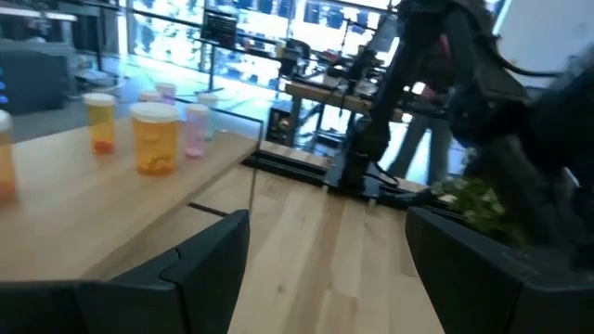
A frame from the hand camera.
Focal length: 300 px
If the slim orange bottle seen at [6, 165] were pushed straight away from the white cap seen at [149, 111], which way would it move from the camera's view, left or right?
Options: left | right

left

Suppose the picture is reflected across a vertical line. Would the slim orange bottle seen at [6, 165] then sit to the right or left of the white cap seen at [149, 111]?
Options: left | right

right

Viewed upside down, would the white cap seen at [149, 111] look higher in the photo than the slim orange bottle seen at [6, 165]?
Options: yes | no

no

